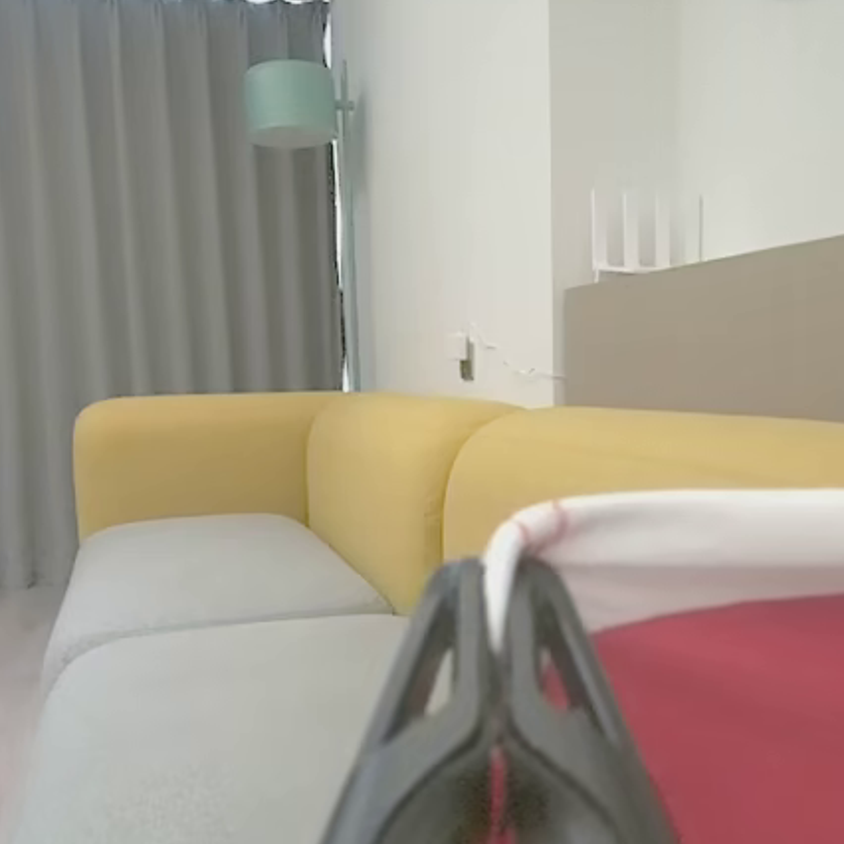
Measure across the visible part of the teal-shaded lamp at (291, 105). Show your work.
Actual size ≈ 30.7 cm
Edge pixels: (244, 105), (343, 105)
Size in the image = 343 - 244 = 99 px
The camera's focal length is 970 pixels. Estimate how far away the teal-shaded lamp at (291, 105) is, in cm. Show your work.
Distance from the camera = focal length * actual size / size in the image = 970 * 30.7 / 99 = 300.8 cm
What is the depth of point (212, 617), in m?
1.516
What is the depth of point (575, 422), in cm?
126.1
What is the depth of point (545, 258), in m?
1.871
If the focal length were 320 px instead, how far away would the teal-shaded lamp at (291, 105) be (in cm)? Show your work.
Distance from the camera = focal length * actual size / size in the image = 320 * 30.7 / 99 = 99.2 cm
